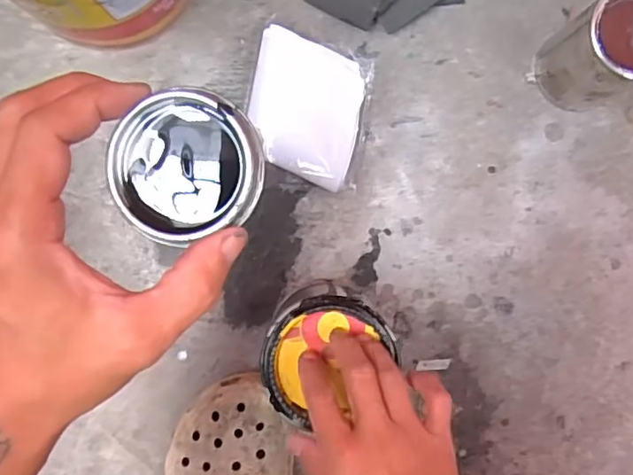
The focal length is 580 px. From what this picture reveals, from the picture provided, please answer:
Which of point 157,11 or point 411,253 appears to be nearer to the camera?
point 157,11

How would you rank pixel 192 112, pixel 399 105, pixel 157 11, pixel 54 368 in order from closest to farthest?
pixel 54 368, pixel 192 112, pixel 157 11, pixel 399 105

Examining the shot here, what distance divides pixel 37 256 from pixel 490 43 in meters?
0.44

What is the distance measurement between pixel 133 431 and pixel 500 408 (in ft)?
1.11

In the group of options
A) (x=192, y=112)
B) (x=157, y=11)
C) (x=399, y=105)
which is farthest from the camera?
(x=399, y=105)

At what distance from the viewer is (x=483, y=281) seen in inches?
20.62

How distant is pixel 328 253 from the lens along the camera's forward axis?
0.52 meters

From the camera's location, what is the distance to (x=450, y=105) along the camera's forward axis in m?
0.52

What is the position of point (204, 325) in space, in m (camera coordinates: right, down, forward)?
(-0.102, 0.080, 0.523)

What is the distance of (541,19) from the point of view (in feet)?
1.69

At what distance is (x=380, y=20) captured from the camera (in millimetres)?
506

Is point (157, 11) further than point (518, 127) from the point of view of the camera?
No

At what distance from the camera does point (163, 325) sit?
21.8 cm

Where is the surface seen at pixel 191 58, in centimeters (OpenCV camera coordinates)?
(-11.1, -15.8, 51.1)

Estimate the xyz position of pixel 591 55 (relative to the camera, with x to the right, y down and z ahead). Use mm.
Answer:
(204, -134, 425)

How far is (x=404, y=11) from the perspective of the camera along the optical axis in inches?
19.72

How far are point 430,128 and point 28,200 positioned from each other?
0.38 m

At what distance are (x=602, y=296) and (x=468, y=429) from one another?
0.17 metres

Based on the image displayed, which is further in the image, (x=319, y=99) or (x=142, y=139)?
(x=319, y=99)

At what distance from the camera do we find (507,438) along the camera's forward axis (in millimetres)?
532

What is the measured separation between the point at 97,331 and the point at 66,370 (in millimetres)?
20

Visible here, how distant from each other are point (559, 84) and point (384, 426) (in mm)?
322

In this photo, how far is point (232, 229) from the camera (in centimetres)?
23.1
